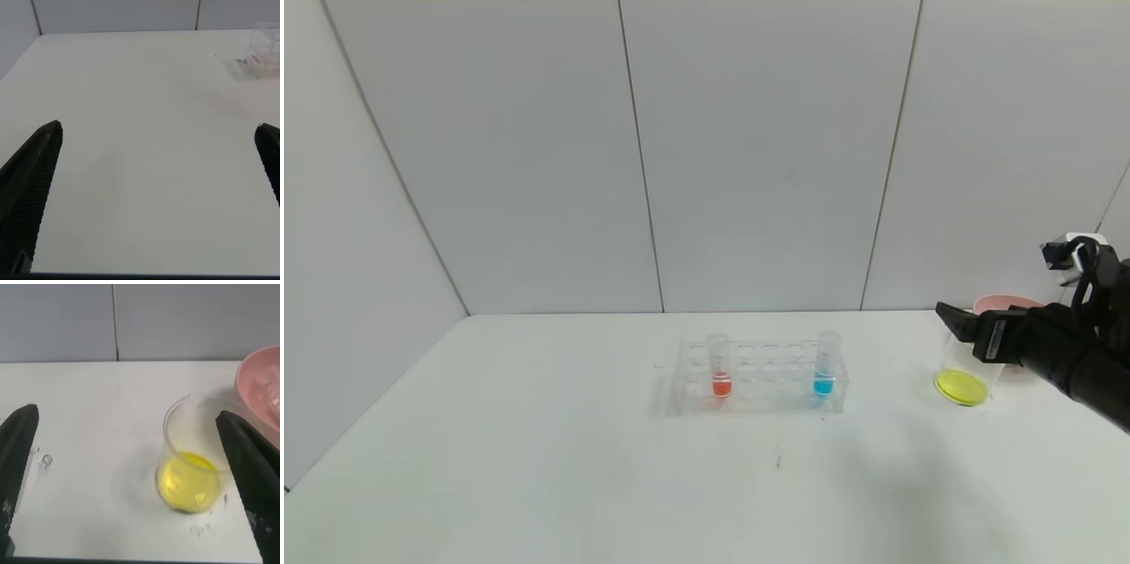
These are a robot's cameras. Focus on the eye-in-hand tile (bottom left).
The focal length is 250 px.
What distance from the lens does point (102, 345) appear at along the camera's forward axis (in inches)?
16.03

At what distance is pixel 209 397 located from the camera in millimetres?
383

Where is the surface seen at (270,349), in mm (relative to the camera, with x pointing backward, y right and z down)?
(-338, 161, -93)

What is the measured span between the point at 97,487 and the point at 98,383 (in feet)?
0.578

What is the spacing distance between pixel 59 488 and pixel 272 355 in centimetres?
31.4

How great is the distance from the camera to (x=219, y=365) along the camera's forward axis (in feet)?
1.397

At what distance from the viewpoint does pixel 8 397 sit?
379 mm

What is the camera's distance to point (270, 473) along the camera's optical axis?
3.60 inches

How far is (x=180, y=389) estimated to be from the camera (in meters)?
0.393

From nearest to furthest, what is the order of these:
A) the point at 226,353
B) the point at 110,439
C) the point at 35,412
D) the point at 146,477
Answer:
the point at 35,412, the point at 146,477, the point at 110,439, the point at 226,353

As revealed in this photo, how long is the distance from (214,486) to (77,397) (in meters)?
0.228

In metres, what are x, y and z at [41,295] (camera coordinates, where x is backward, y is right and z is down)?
(-0.337, -0.137, -0.179)

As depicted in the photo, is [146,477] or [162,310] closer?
[146,477]

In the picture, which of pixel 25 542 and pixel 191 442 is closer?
pixel 25 542

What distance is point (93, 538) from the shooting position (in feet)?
0.858

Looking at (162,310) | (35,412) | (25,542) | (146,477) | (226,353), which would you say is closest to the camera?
(35,412)

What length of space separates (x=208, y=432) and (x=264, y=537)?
0.860ft

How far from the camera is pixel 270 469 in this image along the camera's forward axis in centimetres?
9.3

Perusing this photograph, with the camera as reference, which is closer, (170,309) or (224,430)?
(224,430)

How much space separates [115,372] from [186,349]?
0.119 meters

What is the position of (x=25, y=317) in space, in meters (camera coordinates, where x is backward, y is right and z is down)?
(-0.361, -0.172, -0.161)

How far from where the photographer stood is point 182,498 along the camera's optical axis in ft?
0.946

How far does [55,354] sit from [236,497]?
34.3 cm
